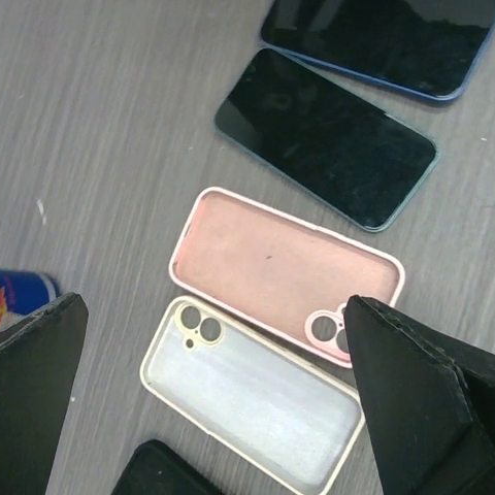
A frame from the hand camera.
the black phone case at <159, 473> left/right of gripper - Left
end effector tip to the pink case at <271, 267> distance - 16.1 centimetres
